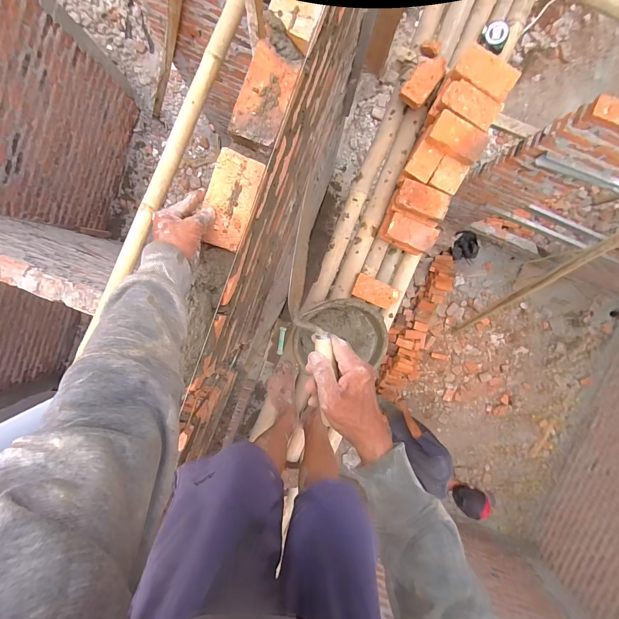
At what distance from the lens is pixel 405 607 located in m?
0.32

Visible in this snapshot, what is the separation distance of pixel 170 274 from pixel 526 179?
2.46 m

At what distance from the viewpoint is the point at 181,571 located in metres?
0.47

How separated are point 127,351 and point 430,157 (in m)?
1.02

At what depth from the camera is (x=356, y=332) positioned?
1.04 m

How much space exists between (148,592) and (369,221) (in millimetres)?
1077

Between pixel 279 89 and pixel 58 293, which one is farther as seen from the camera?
pixel 58 293

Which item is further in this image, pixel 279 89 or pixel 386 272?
pixel 386 272

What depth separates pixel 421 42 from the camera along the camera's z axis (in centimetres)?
107.1

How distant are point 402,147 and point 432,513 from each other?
111.3 centimetres

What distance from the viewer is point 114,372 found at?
281 millimetres

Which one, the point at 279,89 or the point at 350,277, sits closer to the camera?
the point at 279,89

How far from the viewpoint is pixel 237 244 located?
53.7cm

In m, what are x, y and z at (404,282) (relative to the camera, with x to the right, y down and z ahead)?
(0.352, -0.100, 1.184)

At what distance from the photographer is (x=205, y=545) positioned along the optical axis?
0.51m

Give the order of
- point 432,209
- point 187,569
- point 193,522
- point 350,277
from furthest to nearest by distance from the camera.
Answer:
point 350,277
point 432,209
point 193,522
point 187,569

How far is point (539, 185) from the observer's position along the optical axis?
2.14 metres

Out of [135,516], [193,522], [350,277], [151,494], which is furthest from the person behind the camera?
[350,277]

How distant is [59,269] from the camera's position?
4.829ft

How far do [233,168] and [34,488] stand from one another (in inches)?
18.90

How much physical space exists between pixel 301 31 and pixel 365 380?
55.4 cm

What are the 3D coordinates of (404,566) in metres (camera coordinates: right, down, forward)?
(0.096, 0.261, 0.323)

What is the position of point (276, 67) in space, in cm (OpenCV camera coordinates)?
(-5.3, -39.0, 51.3)
